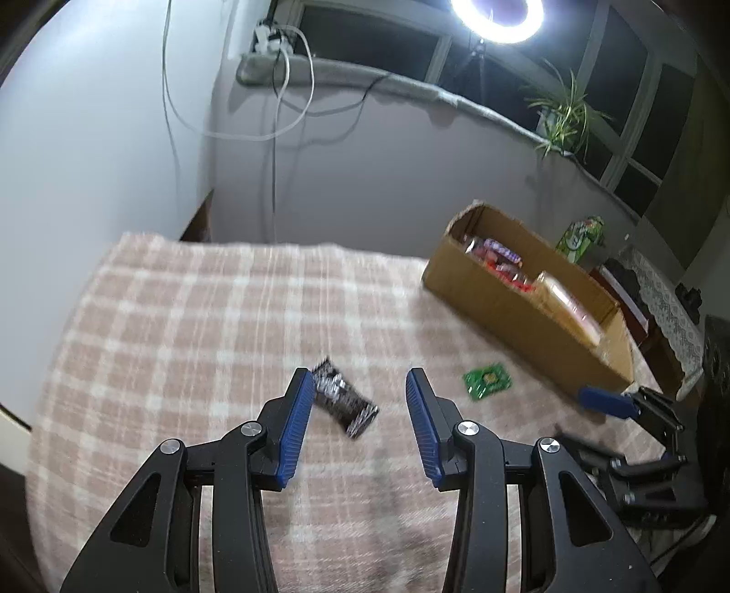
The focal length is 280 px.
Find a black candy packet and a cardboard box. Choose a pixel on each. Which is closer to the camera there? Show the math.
Black candy packet: at (336, 396), depth ≈ 16.8 cm
Cardboard box: at (455, 277), depth ≈ 24.4 cm
Compare the depths: 16.8 < 24.4
Closer: black candy packet
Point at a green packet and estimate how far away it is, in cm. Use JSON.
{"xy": [490, 379], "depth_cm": 20.9}
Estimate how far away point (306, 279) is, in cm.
24.2
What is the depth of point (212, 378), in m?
0.16
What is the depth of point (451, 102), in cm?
47.1
